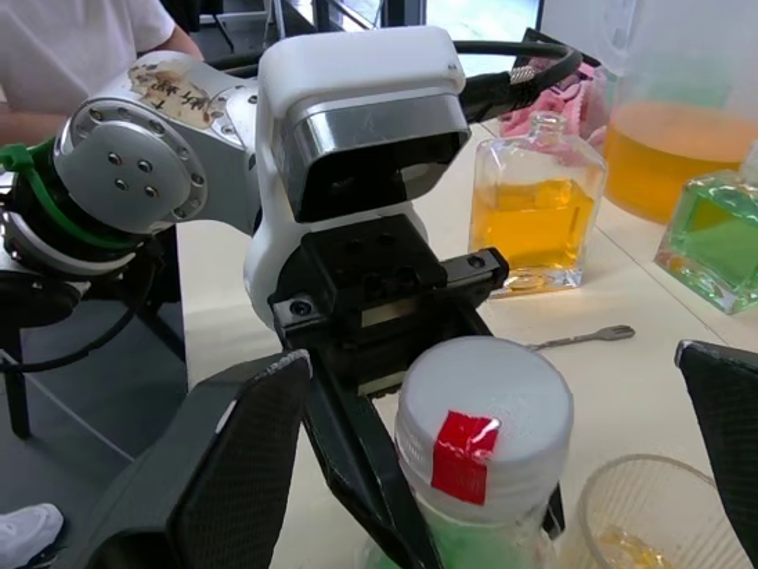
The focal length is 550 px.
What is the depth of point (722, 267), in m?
0.446
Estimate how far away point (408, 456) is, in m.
0.120
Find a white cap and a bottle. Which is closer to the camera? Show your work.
White cap: at (475, 375), depth ≈ 12.6 cm
Bottle: at (733, 236), depth ≈ 43.1 cm
Depths: 12.6 < 43.1
Closer: white cap
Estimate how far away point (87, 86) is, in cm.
91.7
